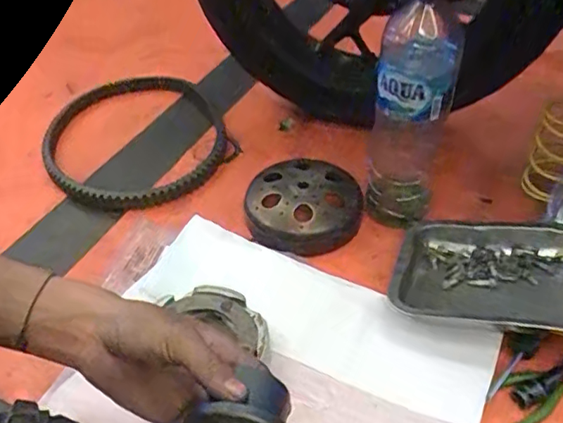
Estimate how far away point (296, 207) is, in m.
0.713
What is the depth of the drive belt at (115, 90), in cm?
93.4
